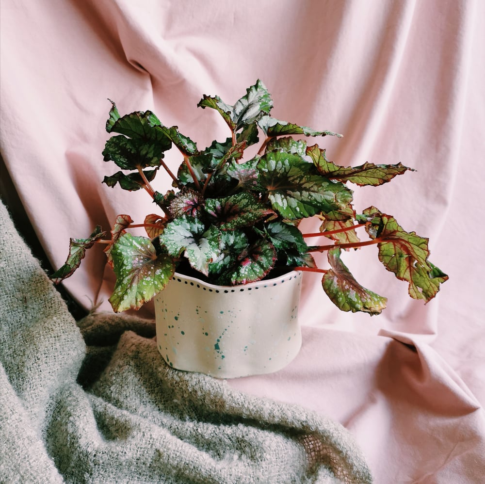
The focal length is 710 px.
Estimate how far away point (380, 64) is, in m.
0.821
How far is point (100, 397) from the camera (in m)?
0.749
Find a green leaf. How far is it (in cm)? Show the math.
Pixel: (355, 171)
Endpoints: (306, 153), (413, 170)
Size in the image = sqrt((413 - 306)**2 + (170 - 153)**2) = 108 px
Actual size ~ 9.6 cm
Depth = focal length * actual size / size in the image = 710 * 9.6 / 108 = 63.1 cm
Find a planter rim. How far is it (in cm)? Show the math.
Pixel: (238, 286)
Endpoints: (171, 280), (300, 273)
Size in the image = sqrt((300 - 171)**2 + (280 - 273)**2) = 129 px
Actual size ~ 12.0 cm
Depth = focal length * actual size / size in the image = 710 * 12.0 / 129 = 66.0 cm
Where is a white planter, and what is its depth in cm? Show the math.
Pixel: (229, 325)
Endpoints: (157, 328), (297, 323)
Size in the image = sqrt((297 - 157)**2 + (328 - 323)**2) = 140 px
Actual size ~ 13.6 cm
Depth = focal length * actual size / size in the image = 710 * 13.6 / 140 = 69.0 cm
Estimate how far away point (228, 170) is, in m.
0.673
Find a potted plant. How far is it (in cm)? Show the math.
Pixel: (243, 234)
Endpoints: (72, 240), (444, 275)
Size in the image = sqrt((444 - 72)**2 + (275 - 240)**2) = 374 px
Actual size ~ 35.2 cm
Depth = focal length * actual size / size in the image = 710 * 35.2 / 374 = 66.8 cm
